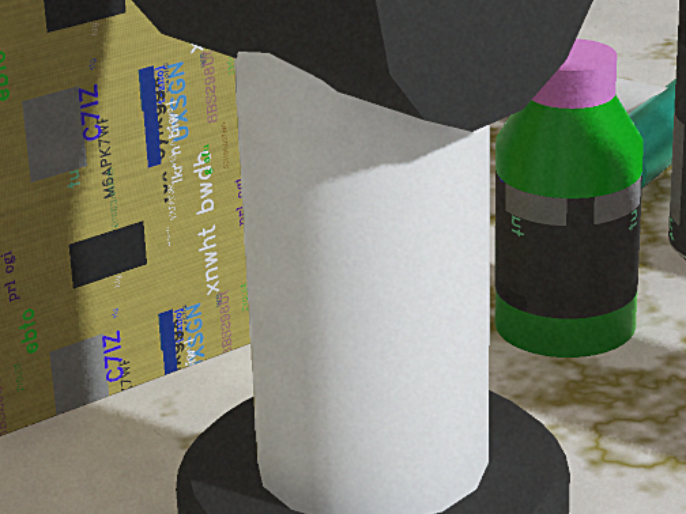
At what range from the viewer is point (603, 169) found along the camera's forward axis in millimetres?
651

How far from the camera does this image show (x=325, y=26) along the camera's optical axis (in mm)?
454

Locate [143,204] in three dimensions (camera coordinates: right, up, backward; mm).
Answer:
(-64, 17, -648)

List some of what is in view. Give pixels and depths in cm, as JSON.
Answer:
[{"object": "bottle", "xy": [569, 214], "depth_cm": 65.7}]

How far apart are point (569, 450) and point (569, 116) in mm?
109

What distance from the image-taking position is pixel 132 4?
24.37 inches

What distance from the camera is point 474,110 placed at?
47.4 centimetres

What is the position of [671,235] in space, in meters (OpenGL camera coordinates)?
(0.122, 0.008, -0.744)

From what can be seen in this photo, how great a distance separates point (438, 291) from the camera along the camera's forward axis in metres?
0.51

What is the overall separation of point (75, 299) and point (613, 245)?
0.581 ft

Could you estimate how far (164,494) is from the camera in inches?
24.13

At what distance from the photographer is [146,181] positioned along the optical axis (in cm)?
64.5

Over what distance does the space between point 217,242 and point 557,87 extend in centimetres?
12.4

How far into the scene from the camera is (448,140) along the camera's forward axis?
49.2 cm
